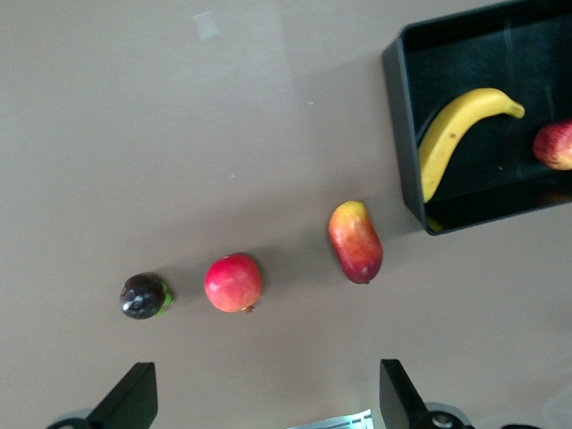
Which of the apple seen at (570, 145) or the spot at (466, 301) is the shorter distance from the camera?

The apple seen at (570, 145).

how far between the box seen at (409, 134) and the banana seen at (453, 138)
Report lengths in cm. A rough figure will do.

~10 centimetres.

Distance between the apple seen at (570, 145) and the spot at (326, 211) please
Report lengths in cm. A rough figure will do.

~33 centimetres.

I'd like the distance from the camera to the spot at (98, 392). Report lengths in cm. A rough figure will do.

~61 centimetres.

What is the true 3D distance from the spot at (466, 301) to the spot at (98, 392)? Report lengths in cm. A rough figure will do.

~61 centimetres.

